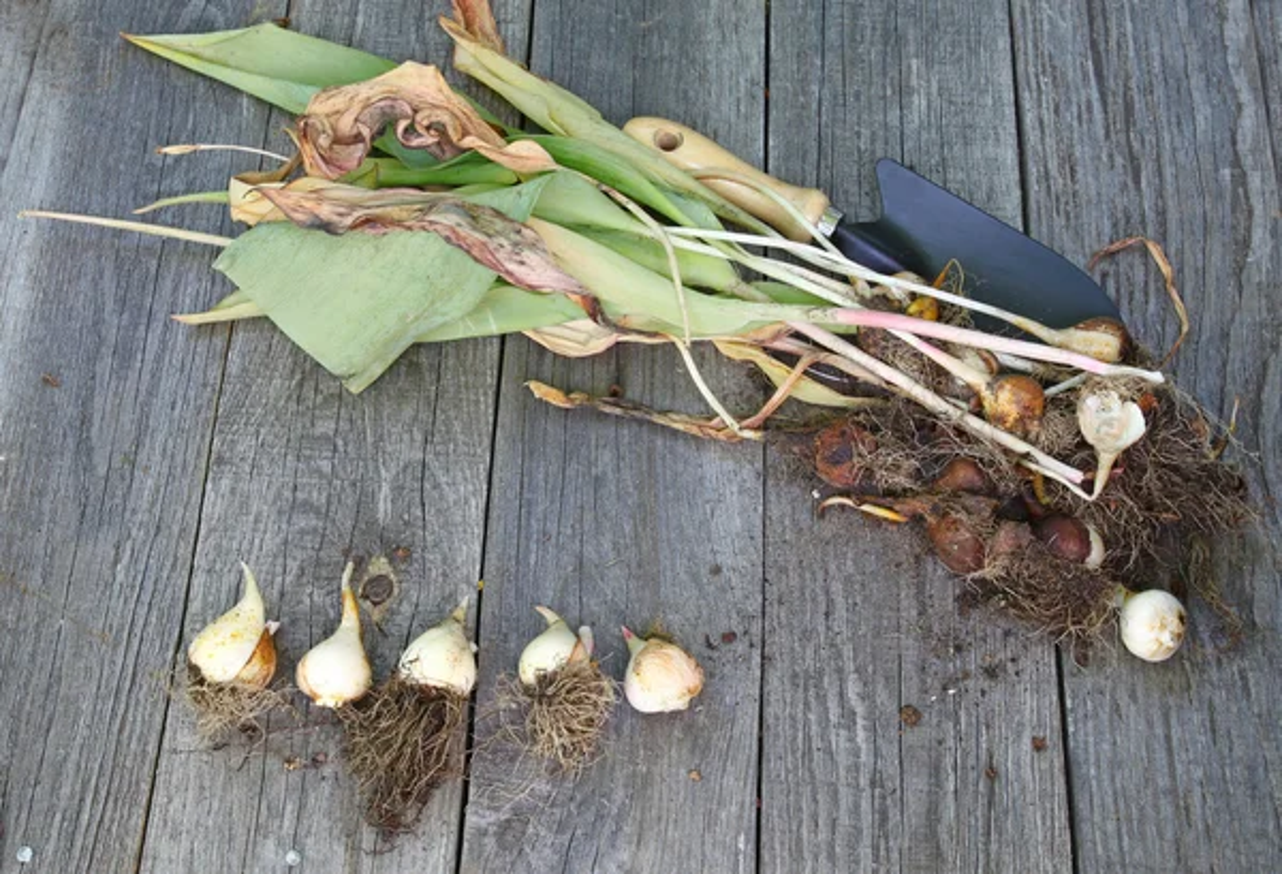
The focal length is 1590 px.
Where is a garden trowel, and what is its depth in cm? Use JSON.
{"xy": [907, 233], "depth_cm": 92.9}
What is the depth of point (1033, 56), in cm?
101.8
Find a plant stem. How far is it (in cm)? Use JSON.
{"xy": [986, 342], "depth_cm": 85.2}
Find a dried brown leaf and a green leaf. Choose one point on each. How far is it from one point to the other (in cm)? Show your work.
Dried brown leaf: at (434, 216), depth: about 82.9 cm
Green leaf: at (278, 67), depth: about 94.0 cm
Gap in the image plane: about 14.9 cm
Depth gap = 94.0 - 82.9 = 11.1 cm
Distance = sqrt(gap in the image plane^2 + depth gap^2) = sqrt(14.9^2 + 11.1^2) = 18.6 cm
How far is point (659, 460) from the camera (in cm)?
91.9
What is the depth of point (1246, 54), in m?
1.021
